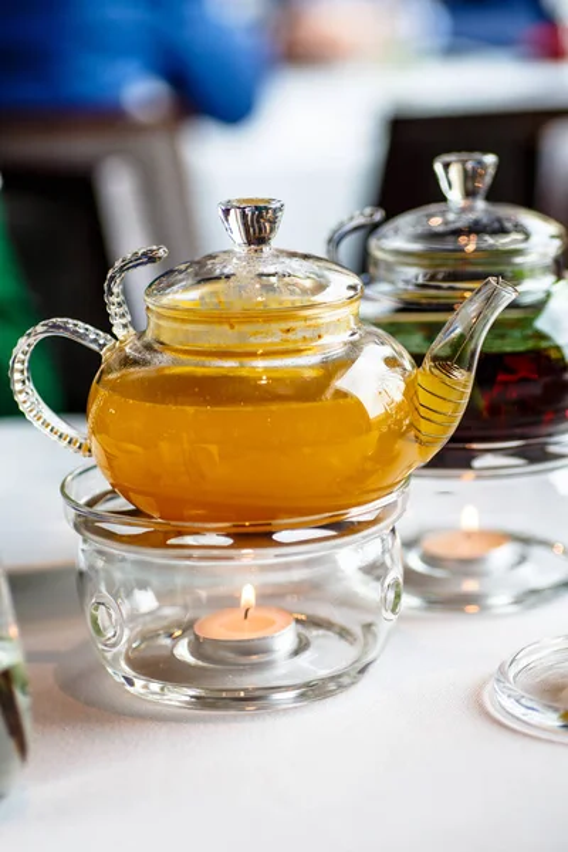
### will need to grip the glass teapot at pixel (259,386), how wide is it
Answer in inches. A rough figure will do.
6

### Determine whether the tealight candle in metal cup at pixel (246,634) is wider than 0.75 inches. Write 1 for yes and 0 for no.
1

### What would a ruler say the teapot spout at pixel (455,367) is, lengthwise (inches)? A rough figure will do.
3

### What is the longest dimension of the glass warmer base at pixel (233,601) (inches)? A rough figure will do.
5

